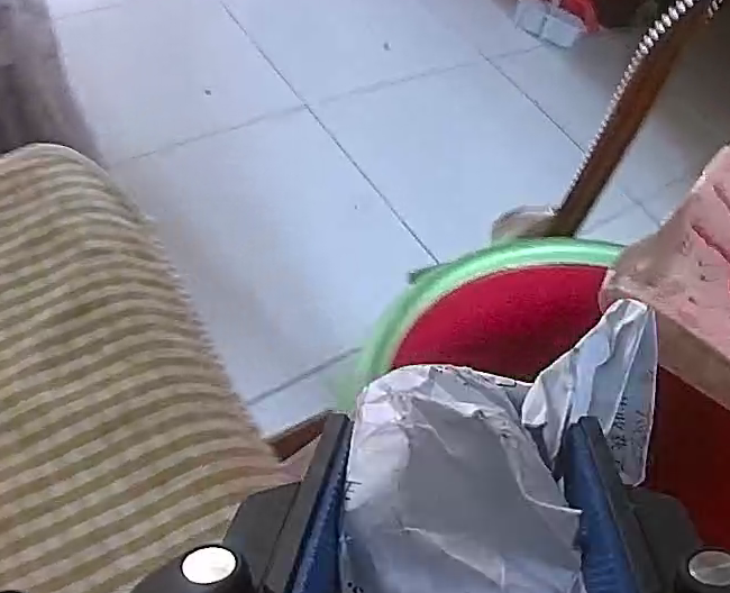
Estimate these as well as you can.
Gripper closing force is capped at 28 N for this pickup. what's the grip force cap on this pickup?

28 N

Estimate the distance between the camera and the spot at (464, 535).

9.5cm

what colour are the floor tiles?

White, slightly bluish

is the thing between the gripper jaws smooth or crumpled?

Crumpled

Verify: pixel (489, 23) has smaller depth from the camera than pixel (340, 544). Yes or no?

no

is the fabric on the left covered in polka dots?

No, it's striped

